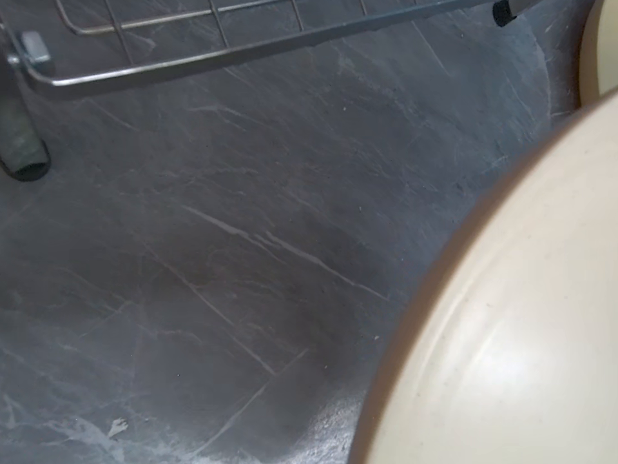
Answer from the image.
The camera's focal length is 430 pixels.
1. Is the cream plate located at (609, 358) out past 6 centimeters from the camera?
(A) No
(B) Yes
(B) Yes
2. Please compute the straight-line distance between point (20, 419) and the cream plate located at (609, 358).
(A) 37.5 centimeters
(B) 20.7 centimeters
(B) 20.7 centimeters
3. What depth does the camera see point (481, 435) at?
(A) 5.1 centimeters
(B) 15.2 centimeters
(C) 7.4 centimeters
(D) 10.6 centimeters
(D) 10.6 centimeters
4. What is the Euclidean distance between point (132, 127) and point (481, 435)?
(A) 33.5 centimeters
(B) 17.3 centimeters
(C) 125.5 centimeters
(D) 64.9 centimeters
(B) 17.3 centimeters
